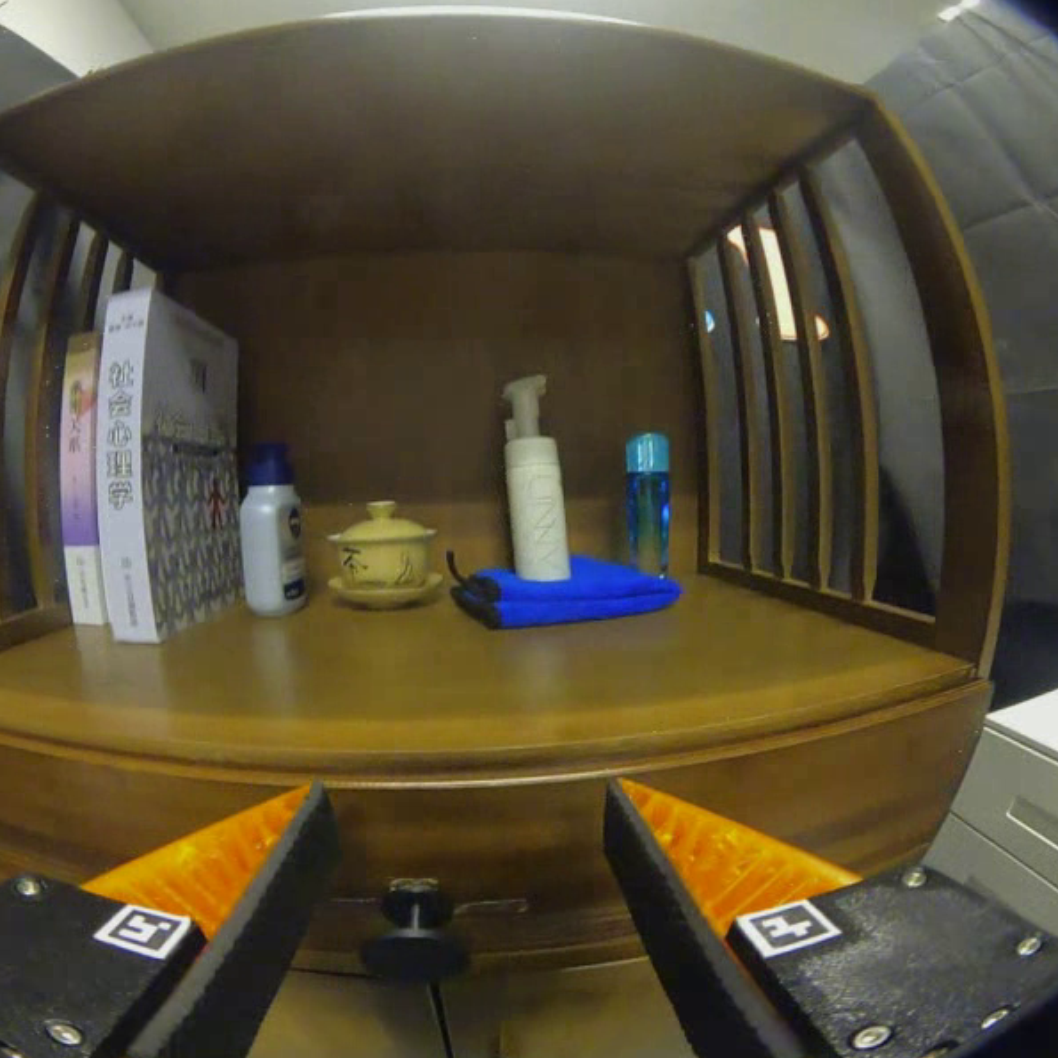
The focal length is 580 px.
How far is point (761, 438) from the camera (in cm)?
44.7
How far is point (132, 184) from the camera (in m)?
0.319
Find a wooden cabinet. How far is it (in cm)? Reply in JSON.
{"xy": [452, 415], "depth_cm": 55.8}
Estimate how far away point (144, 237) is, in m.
0.420
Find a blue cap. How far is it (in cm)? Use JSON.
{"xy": [271, 464], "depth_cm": 44.9}
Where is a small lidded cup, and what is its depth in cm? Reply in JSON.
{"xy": [383, 559], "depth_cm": 43.0}
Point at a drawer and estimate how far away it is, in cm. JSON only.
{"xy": [470, 854], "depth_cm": 16.0}
